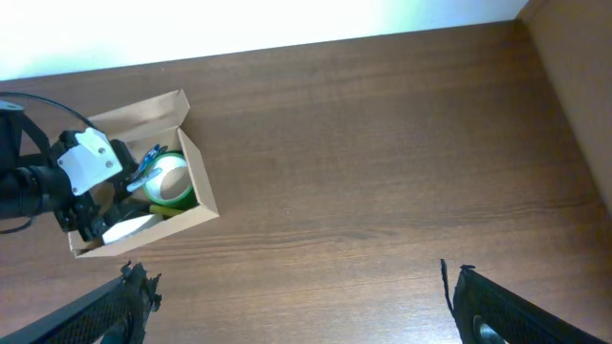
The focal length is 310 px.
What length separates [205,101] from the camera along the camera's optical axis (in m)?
0.625

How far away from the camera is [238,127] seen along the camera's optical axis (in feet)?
1.985

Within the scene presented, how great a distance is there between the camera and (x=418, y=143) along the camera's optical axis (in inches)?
23.07

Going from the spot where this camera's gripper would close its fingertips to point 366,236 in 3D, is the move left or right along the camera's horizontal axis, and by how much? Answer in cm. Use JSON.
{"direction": "right", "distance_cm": 10.9}

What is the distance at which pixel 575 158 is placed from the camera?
0.570 meters

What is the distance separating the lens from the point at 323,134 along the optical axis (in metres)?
0.597

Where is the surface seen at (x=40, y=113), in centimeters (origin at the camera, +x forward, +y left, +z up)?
(62.6, 53.6, 11.8)

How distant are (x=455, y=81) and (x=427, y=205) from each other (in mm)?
274

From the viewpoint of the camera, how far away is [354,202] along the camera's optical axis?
1.811 feet

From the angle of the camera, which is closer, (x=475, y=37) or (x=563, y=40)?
(x=563, y=40)

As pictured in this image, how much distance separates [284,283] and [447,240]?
284 millimetres

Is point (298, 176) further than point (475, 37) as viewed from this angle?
No

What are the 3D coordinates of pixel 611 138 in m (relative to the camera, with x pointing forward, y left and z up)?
(0.522, -0.522, 0.056)

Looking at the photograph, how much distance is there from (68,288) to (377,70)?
0.692 metres

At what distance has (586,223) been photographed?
531 mm

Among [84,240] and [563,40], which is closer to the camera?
[84,240]

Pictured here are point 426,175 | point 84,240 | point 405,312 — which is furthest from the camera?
point 426,175

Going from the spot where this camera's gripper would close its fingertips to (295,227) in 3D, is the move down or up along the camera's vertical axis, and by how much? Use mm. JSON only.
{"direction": "down", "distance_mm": 64}

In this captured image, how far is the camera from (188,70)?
652 millimetres

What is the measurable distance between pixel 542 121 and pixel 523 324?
68.7 centimetres

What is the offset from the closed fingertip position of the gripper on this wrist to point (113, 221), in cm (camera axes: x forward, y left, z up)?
(31.5, 25.2, -3.2)

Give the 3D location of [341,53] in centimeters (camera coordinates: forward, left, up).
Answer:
(65.8, -8.2, 25.1)

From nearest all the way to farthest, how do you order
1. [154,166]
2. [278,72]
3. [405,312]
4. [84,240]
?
[84,240] < [405,312] < [154,166] < [278,72]

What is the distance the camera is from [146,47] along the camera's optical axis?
620 millimetres

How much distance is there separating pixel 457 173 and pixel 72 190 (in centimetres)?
60.1

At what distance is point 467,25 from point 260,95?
47.9 cm

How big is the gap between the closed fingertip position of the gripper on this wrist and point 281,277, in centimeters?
44.2
